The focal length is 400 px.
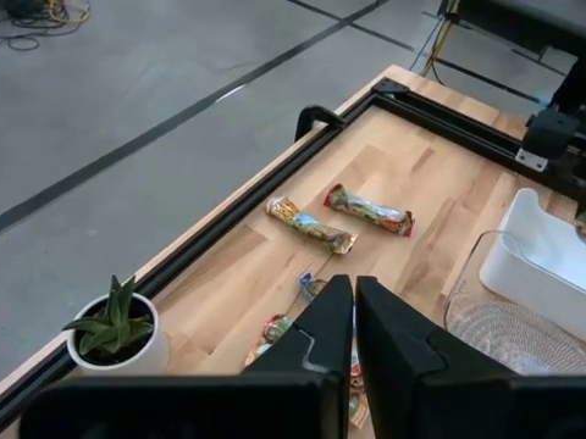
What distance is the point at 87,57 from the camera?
7.775 ft

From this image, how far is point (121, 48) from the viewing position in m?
2.48

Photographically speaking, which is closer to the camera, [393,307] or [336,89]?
[393,307]

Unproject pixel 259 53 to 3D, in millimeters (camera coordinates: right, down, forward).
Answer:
(-217, -1091, 2609)

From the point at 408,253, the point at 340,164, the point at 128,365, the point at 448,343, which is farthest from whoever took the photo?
the point at 340,164

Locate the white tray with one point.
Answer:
(558, 274)

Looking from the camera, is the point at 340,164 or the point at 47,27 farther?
the point at 47,27

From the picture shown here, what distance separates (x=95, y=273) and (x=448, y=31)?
1.43 m

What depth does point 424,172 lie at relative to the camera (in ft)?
2.13

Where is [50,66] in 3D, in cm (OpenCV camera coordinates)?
(-134.8, -85.4, 227.7)

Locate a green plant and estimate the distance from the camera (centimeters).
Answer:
(112,335), 34.7 centimeters

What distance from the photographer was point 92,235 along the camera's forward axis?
1555 millimetres

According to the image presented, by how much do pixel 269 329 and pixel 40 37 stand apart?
9.197 ft

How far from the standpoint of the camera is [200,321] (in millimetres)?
447

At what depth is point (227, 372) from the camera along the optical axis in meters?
0.41

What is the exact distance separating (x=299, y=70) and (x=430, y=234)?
2.19 metres

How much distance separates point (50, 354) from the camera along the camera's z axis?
0.39m

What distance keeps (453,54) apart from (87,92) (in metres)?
2.49

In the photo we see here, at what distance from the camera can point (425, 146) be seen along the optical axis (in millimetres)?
695
